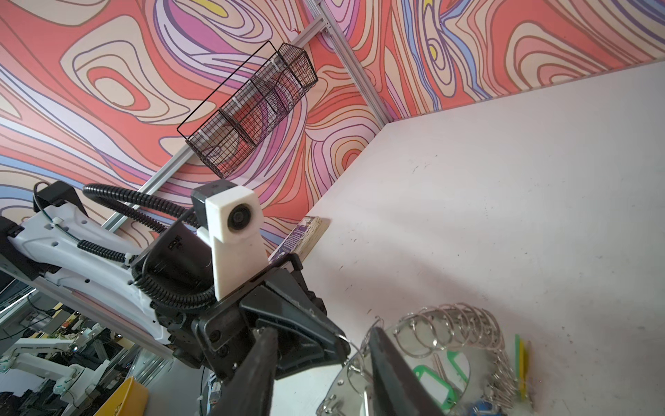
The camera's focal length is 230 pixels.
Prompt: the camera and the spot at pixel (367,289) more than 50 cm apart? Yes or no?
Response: No.

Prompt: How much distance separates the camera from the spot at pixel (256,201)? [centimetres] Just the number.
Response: 17.9

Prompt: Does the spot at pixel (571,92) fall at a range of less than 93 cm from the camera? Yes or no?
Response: Yes.

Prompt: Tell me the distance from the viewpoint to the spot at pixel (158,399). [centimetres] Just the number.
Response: 58.7

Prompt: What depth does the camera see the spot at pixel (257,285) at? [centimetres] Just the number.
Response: 19.0

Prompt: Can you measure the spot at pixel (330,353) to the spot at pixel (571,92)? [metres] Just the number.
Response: 0.537

